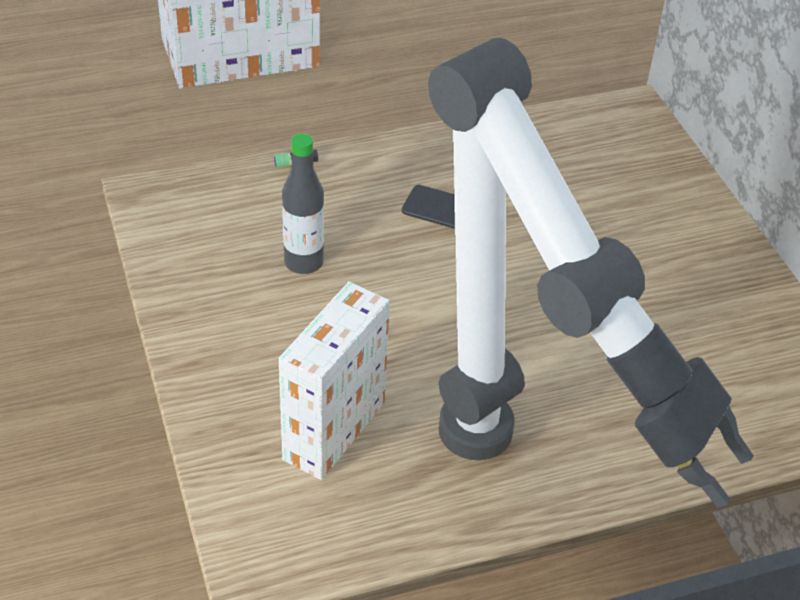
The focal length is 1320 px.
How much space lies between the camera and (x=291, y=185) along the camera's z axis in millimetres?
1863

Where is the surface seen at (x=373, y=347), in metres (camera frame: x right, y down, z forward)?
(-0.034, 0.060, 1.673)

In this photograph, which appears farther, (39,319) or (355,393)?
(39,319)

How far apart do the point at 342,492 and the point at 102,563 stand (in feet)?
2.61

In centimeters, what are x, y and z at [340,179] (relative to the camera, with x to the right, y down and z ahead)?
(-9.6, -19.4, 212.4)

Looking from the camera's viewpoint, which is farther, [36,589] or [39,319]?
[39,319]

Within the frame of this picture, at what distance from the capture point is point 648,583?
2.33 m

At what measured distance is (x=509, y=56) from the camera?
1393mm

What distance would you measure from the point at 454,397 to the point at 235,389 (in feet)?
1.05

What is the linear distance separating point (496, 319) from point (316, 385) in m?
0.23

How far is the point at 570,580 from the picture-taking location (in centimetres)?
232.6

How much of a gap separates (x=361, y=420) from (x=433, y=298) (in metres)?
0.28

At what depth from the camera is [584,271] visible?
1326 mm

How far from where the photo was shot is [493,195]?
147.6cm

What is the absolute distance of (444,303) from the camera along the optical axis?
76.27 inches

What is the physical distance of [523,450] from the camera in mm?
1752
